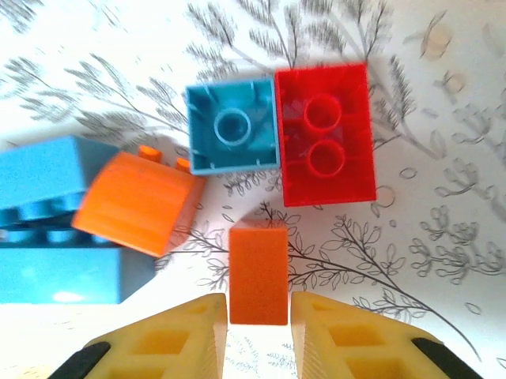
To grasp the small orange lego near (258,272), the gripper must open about 1.8 cm.
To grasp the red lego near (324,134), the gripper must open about 3.2 cm.
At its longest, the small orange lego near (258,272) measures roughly 3.1 cm.
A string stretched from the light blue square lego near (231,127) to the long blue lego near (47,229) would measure 7.5 cm.
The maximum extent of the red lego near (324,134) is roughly 4.7 cm.
